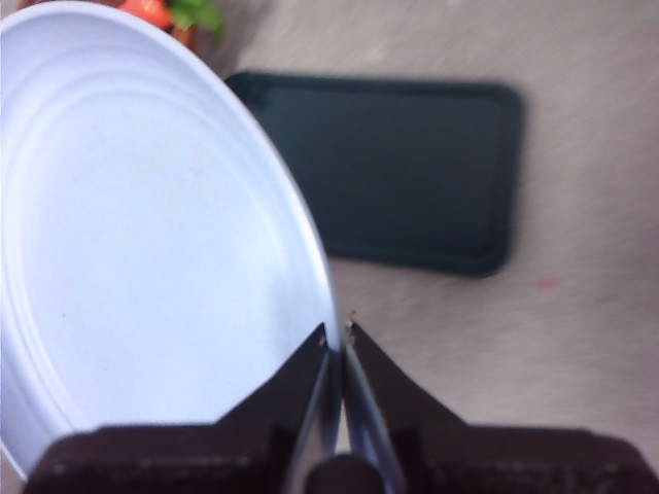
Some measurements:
> Work out how far the surface at (336,189) is from the camera's viewpoint.
37.3 cm
> Which is further into the scene, the surface at (28,395) or the surface at (616,281)?
the surface at (616,281)
> What depth would a depth sensor at the camera report for the surface at (444,102)?
38.0 cm
> I'm checking: the surface at (370,191) further than 30 cm from the camera? Answer yes or no.
yes
> The surface at (234,341) further away than the surface at (478,228)? Answer yes or no.
no
